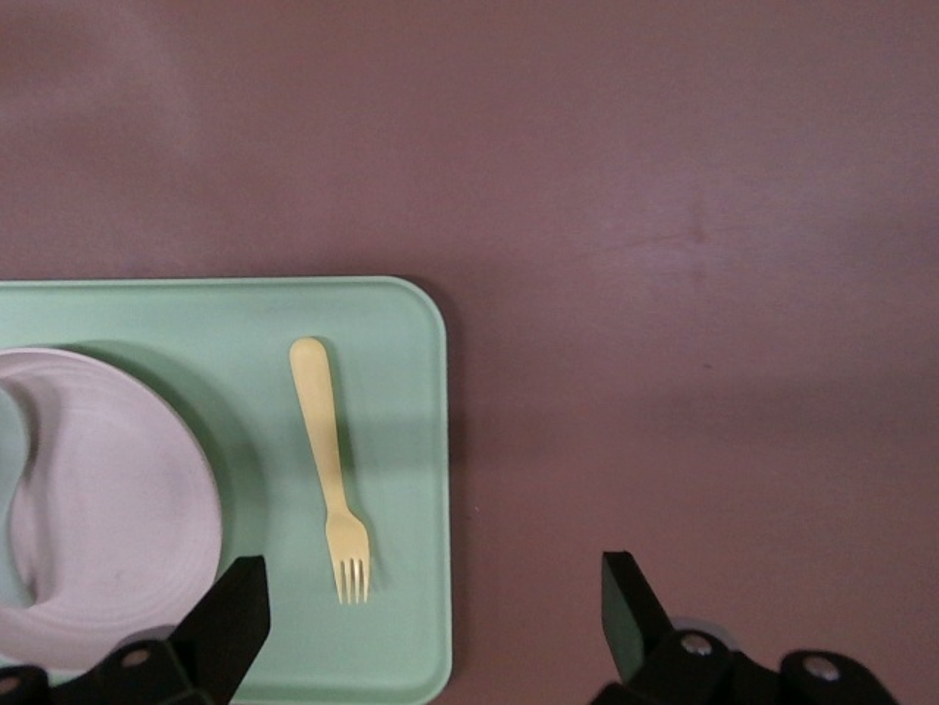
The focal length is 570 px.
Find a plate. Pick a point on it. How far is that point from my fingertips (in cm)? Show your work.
Where the fingertips would meet: pixel (435, 561), depth ≈ 16.4 cm
Plate: pixel (115, 517), depth ≈ 34.7 cm
Forward = object depth - fingertip depth = 34.7 - 16.4 = 18.3 cm
Right of the fingertips ≈ -21.0 cm
Down from the fingertips ≈ 4.1 cm
Straight-line distance = √(forward² + right² + down²) = √(18.3² + (-21.0)² + 4.1²) = 28.2 cm
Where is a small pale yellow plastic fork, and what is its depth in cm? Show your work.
Position in the image: (346, 536)
Opposite edges: (306, 339), (360, 600)
Size in the image = √((360 - 306)² + (600 - 339)²) = 267 px
Physical size ≈ 16.4 cm
Depth = focal length × physical size / size in the image = 570 × 16.4 / 267 = 35.0 cm
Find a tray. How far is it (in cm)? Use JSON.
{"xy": [207, 341], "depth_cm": 32.9}
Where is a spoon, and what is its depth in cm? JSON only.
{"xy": [15, 434], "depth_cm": 32.7}
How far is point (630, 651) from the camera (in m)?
0.121
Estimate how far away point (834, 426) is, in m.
0.320
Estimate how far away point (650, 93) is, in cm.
29.8
